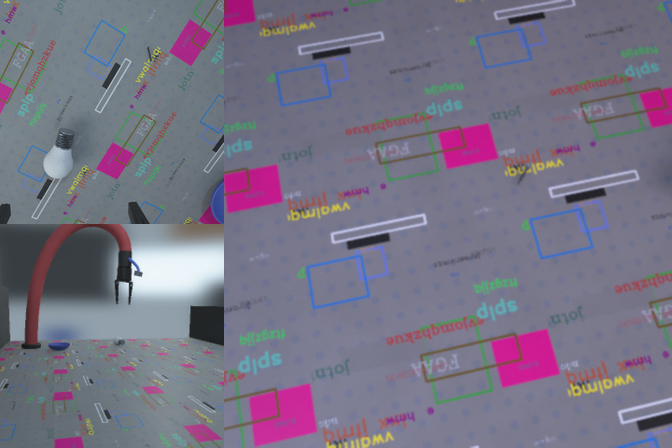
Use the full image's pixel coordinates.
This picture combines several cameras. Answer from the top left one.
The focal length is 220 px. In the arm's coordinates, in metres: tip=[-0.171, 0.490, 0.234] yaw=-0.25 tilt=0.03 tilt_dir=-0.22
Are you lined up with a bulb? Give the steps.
Bulb: pixel (60, 155)
Spot straight below the gripper: (74, 121)
Offset right in the image ≈ -0.021 m
Offset up in the image ≈ -0.040 m
Image right, in the arm's axes = (cos(yaw), sin(yaw)) = (cos(-0.25), sin(-0.25)) = (0.969, -0.247)
Image up, in the arm's axes = (-sin(yaw), cos(yaw)) = (0.247, 0.969)
Move = offset right × image right + offset up × image up = -0.021 × (0.969, -0.247) + (-0.040) × (0.247, 0.969) = (-0.030, -0.034) m
Target = tip + move = (-0.171, 0.490) + (-0.030, -0.034) = (-0.201, 0.456) m
Length of the move = √((-0.030)² + (-0.034)²) = 0.045 m
Lined up (within 0.02 m)? 0.045 ≥ 0.02, so no
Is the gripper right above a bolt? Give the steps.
Bolt: pixel (150, 56)
Spot straight below the gripper: (74, 121)
Offset right in the image ≈ 0.116 m
Offset up in the image ≈ 0.102 m
Image right, in the arm's axes = (cos(yaw), sin(yaw)) = (cos(-0.25), sin(-0.25)) = (0.969, -0.247)
Image up, in the arm's axes = (-sin(yaw), cos(yaw)) = (0.247, 0.969)
Move = offset right × image right + offset up × image up = 0.116 × (0.969, -0.247) + 0.102 × (0.247, 0.969) = (0.138, 0.070) m
Target = tip + move = (-0.171, 0.490) + (0.138, 0.070) = (-0.033, 0.560) m
Length of the move = √(0.138² + 0.070²) = 0.155 m
Lined up (within 0.02 m)? 0.155 ≥ 0.02, so no
